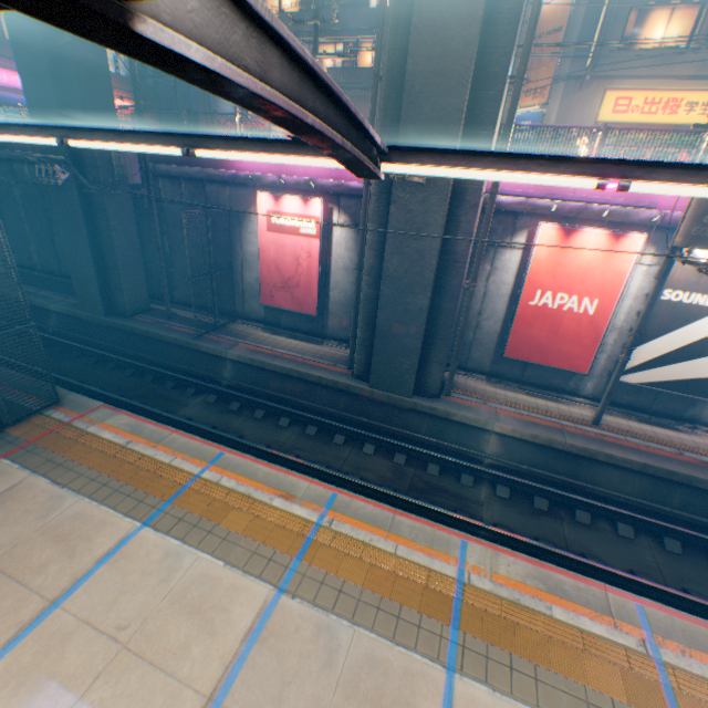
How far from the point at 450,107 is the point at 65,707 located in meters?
12.5

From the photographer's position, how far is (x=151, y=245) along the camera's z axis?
1681cm

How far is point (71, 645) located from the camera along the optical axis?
505 cm

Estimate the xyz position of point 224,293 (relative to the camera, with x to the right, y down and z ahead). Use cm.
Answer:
(-563, -261, 1534)

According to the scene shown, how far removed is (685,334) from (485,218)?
6.72m

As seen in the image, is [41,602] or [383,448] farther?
[383,448]

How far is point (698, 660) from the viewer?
5.56 meters

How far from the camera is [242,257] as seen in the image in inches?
601

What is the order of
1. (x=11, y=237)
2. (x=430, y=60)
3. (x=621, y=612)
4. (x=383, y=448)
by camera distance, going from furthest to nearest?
(x=11, y=237), (x=383, y=448), (x=430, y=60), (x=621, y=612)

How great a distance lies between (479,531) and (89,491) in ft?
29.0

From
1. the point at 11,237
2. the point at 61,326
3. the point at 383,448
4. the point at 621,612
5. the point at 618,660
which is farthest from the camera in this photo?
the point at 11,237

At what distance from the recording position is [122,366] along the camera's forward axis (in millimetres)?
14477

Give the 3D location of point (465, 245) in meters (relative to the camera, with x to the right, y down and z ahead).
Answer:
(3.09, -3.03, 9.84)

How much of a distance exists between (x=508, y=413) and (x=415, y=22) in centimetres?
1070

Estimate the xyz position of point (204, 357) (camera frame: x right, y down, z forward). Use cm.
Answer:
(-611, 16, 1442)

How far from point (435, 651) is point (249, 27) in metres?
7.33

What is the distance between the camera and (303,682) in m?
4.90

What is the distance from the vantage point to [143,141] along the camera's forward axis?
4.81 meters

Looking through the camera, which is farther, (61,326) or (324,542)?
(61,326)

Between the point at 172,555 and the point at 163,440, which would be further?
the point at 163,440

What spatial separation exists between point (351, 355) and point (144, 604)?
29.5 feet

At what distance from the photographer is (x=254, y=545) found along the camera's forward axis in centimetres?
667

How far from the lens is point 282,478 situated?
27.0 ft
